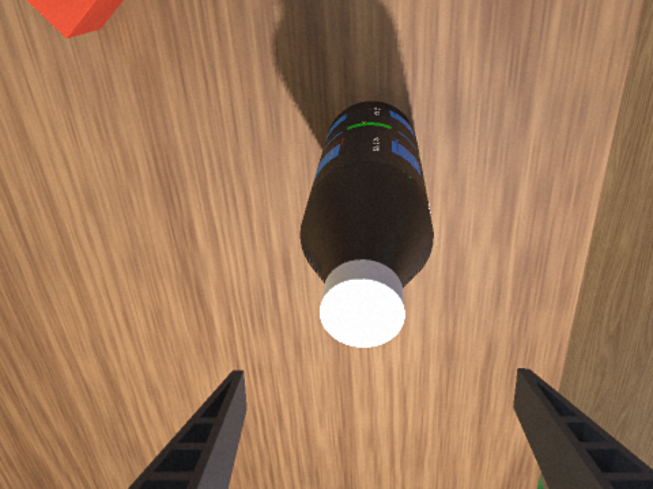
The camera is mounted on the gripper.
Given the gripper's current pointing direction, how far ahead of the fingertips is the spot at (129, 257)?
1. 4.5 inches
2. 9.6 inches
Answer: 2
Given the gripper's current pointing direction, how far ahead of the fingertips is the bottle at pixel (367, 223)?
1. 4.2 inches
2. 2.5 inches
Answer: 2
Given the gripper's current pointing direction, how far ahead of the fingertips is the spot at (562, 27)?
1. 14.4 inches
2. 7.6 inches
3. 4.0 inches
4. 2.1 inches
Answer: 2
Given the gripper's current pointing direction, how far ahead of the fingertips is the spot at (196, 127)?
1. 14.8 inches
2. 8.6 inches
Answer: 2
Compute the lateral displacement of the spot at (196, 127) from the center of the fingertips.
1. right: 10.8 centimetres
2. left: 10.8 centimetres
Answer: 2
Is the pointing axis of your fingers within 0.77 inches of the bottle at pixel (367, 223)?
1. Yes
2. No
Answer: 2
